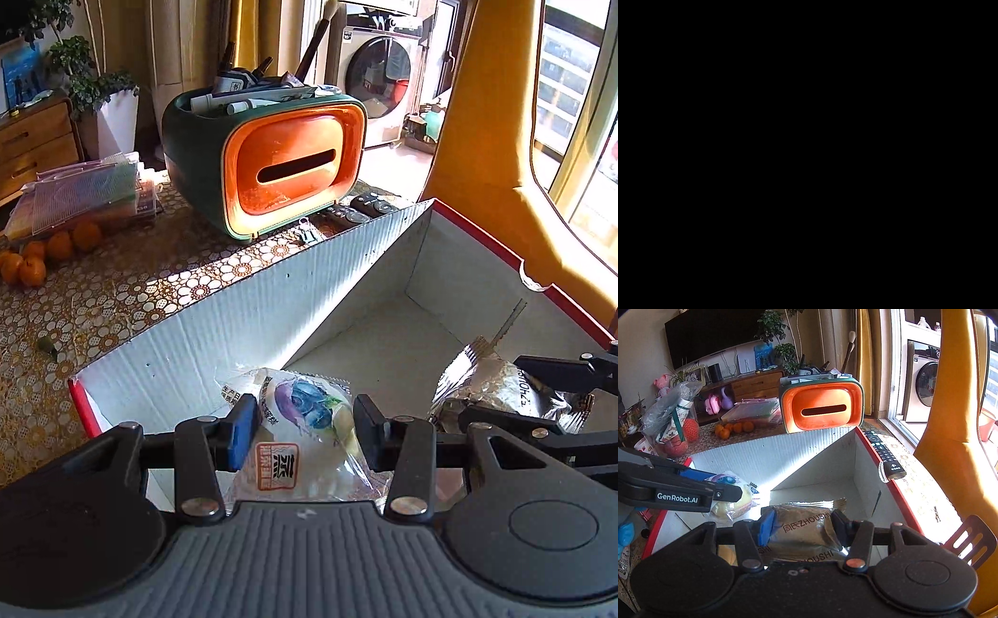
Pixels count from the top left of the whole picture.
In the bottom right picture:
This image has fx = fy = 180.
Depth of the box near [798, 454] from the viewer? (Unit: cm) 27.8cm
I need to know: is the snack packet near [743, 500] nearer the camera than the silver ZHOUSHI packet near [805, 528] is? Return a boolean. false
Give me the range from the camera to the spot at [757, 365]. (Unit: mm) 1642mm
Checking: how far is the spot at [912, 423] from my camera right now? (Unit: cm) 149.3cm
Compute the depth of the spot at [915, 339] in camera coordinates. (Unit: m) 0.985m
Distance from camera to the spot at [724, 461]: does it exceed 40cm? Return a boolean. false
